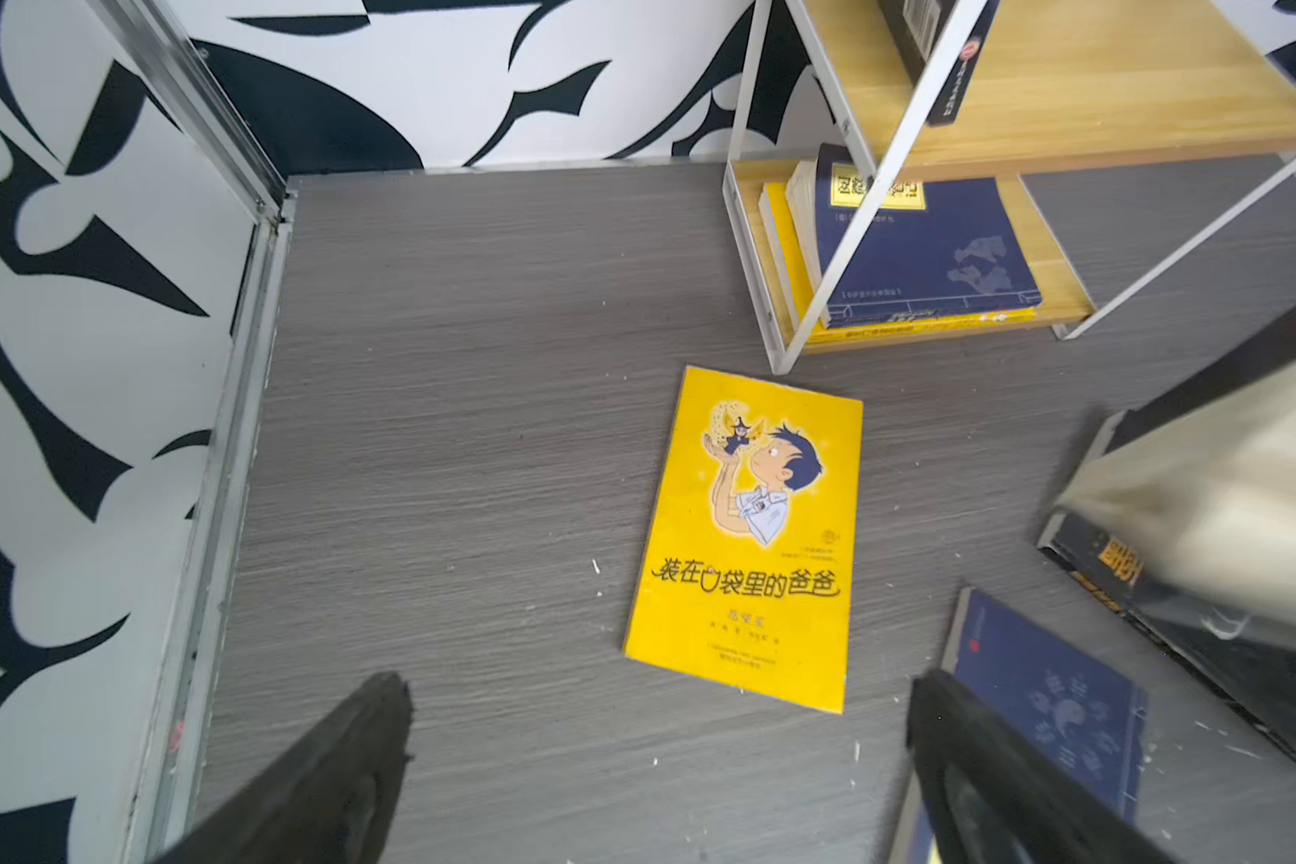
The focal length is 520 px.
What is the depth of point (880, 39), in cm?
30.7
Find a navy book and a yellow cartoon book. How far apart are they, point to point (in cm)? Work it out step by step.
Navy book: pixel (1059, 697), depth ~ 35.5 cm
Yellow cartoon book: pixel (742, 587), depth ~ 36.4 cm
Difference in the image plane ~ 22.3 cm
Depth difference = 36.4 - 35.5 = 0.9 cm
Total distance = sqrt(difference in the image plane**2 + depth difference**2) = sqrt(22.3**2 + 0.9**2) = 22.3 cm
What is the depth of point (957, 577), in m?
0.394
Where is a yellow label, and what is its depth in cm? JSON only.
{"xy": [847, 187], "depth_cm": 41.7}
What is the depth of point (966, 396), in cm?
45.9
